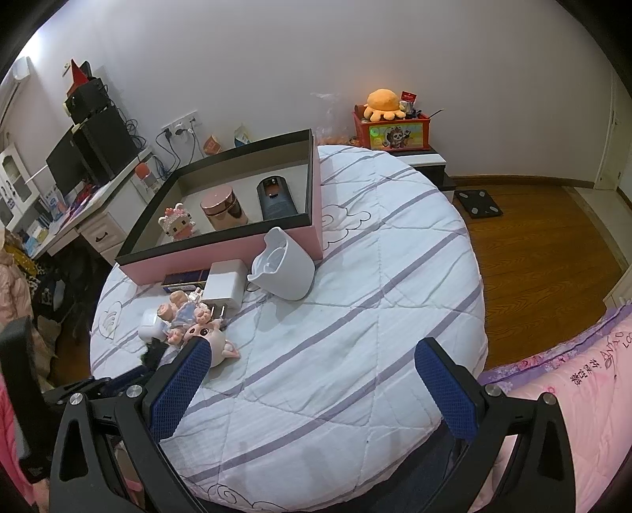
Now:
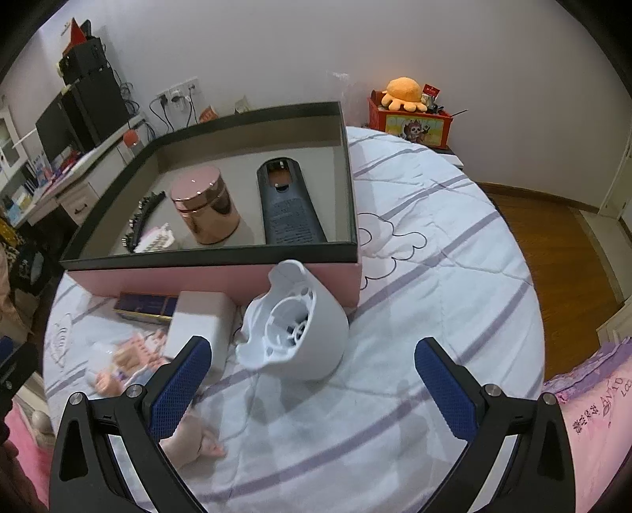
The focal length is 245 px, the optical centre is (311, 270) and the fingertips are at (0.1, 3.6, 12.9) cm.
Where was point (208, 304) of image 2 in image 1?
[230, 266]
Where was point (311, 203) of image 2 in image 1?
[292, 202]
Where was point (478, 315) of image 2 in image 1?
[408, 254]
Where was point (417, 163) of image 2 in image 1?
[373, 165]
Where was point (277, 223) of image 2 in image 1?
[271, 217]
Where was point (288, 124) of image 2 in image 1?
[276, 150]
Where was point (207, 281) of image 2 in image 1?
[228, 253]
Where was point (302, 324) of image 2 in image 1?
[281, 258]
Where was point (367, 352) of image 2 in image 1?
[327, 282]
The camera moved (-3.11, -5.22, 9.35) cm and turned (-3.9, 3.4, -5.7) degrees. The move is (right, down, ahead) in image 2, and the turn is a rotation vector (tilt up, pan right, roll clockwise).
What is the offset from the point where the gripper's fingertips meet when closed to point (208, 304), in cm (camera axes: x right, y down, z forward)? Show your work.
Match in image 1: (230, 266)
Lens distortion: small
Corrected for the turn = (230, 266) rotated by (3.9, -3.4, 5.7) degrees = (215, 240)
Parallax in y = 240 - 304 = -64 px
Pixels from centre = 240 - 270 = -30 px
Depth = (focal length · move down - pixels from centre · move ahead) / parallax = (245 · (-5.22) - (-30) · 9.35) / (-64) = (-1278.9 - (-280.5)) / (-64) = -998.4 / (-64) = 15.6 cm
Right of the camera ≈ -7.1 cm
Down from the camera ≈ 2.3 cm
From the fingertips = (right, down, depth) - fingertips = (-7.1, 2.3, 15.6) - (0.1, 3.6, 12.9) = (-7.2, -1.3, 2.7) cm
Between the fingers? no
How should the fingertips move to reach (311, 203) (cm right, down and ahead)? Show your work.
Match in image 1: (292, 202)
Lens distortion: small
Corrected for the turn = (292, 202) rotated by (3.9, -3.4, 5.7) degrees = (285, 181)
Parallax in x = 285 - 311 = -26 px
Pixels from centre = 285 - 311 = -26 px
Depth = (focal length · move right - pixels from centre · move ahead) / parallax = (245 · (-3.11) - (-26) · 9.35) / (-26) = (-761.95 - (-243.1)) / (-26) = -518.85 / (-26) = 20.0 cm
Right of the camera ≈ -0.1 cm
Down from the camera ≈ -5.6 cm
From the fingertips = (right, down, depth) - fingertips = (-0.1, -5.6, 20.0) - (0.1, 3.6, 12.9) = (-0.2, -9.2, 7.1) cm
Between the fingers? no
